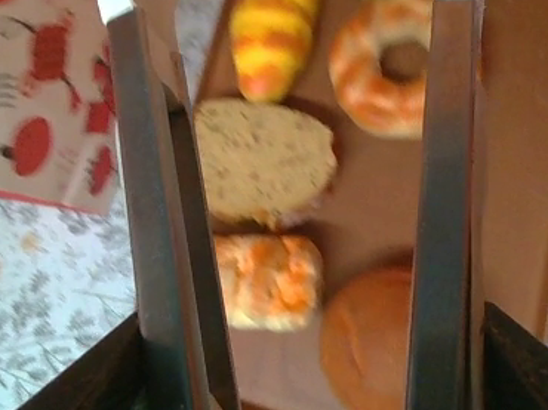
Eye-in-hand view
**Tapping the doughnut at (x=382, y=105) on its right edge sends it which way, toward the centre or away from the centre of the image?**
toward the centre

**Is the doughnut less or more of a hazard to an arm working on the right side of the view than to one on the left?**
more

